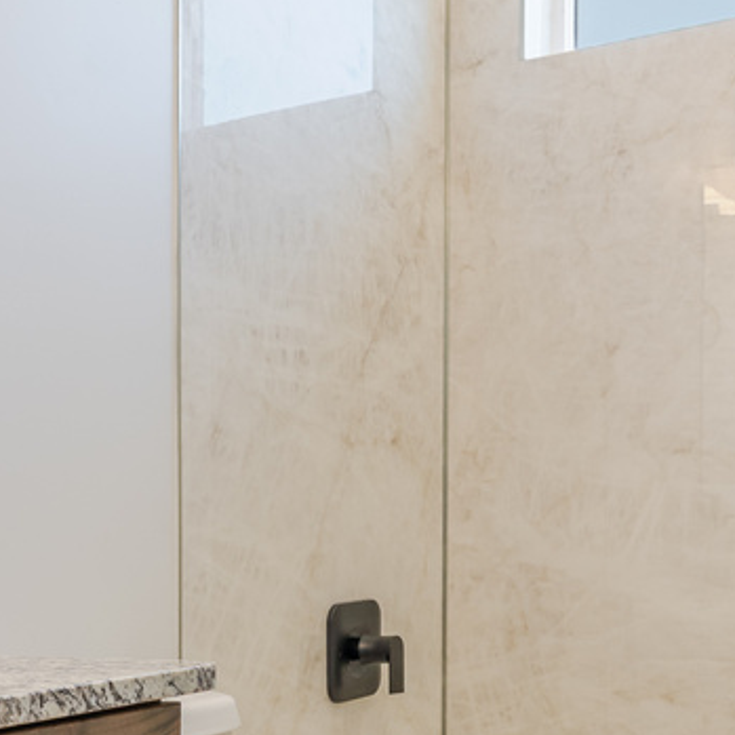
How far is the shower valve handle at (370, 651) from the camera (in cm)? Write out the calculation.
Edges: (365, 599), (365, 697)
True span ≈ 16.7 cm
Span in the image = 697 - 599 = 98 px
Focal length ≈ 1440 px
Distance = focal length · true span / span in the image = 1440 · 16.7 / 98 = 245.4 cm
